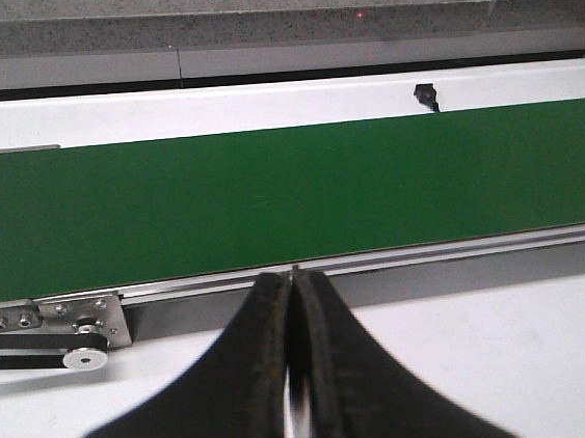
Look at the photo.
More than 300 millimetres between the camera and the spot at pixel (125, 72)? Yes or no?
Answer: Yes.
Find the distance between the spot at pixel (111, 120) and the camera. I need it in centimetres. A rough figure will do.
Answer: 56
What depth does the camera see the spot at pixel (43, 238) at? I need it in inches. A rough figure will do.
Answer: 14
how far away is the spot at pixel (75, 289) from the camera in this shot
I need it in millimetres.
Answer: 337
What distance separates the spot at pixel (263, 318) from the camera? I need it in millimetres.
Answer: 94
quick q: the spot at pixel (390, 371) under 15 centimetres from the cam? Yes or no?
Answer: Yes.
